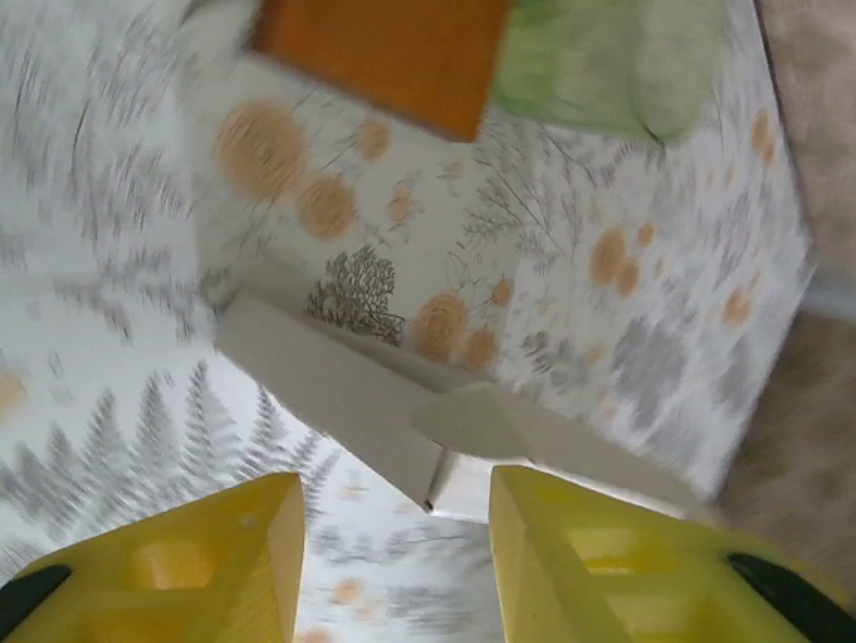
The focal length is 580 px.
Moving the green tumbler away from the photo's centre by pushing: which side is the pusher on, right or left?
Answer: Left
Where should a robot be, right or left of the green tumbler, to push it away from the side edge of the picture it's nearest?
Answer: Right
